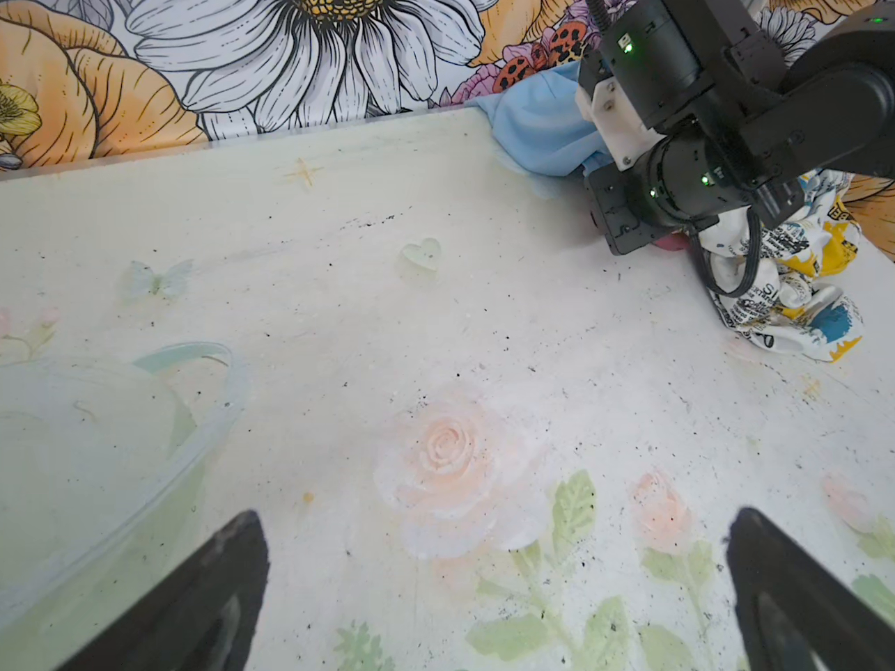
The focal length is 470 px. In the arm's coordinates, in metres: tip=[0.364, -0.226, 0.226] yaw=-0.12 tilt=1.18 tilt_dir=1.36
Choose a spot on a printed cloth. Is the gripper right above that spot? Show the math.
Printed cloth: at (789, 275)
Where the gripper would land: (416, 644)
Gap right in the image ≈ 0.308 m
Gap up in the image ≈ 0.250 m
Image right, in the arm's axes = (cos(yaw), sin(yaw)) = (cos(-0.12), sin(-0.12)) = (0.993, -0.120)
Image up, in the arm's axes = (-sin(yaw), cos(yaw)) = (0.120, 0.993)
Move = gap right × image right + gap up × image up = 0.308 × (0.993, -0.120) + 0.250 × (0.120, 0.993) = (0.336, 0.211) m
Target = tip + move = (0.364, -0.226) + (0.336, 0.211) = (0.700, -0.015) m
Distance to move = √(0.336² + 0.211²) = 0.397 m
Lined up (within 0.02 m)? 0.397 ≥ 0.02, so no
